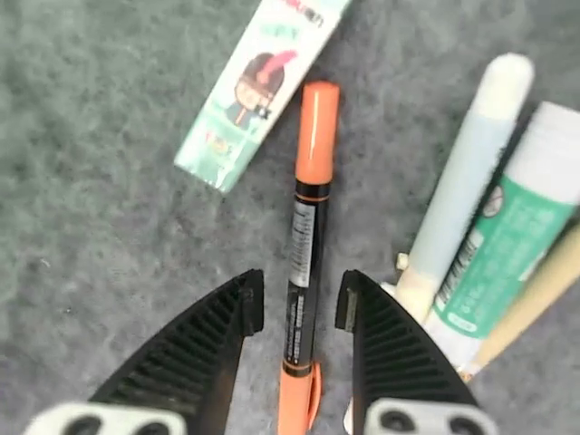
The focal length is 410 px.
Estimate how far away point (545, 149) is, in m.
0.114
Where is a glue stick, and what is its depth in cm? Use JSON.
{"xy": [512, 245], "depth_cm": 12.3}
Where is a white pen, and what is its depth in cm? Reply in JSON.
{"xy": [471, 172], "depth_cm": 12.0}
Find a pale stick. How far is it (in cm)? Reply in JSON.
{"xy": [545, 290], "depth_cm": 13.9}
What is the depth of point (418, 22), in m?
0.109
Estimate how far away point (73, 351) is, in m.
0.169
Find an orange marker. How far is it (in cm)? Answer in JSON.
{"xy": [307, 181], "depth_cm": 12.5}
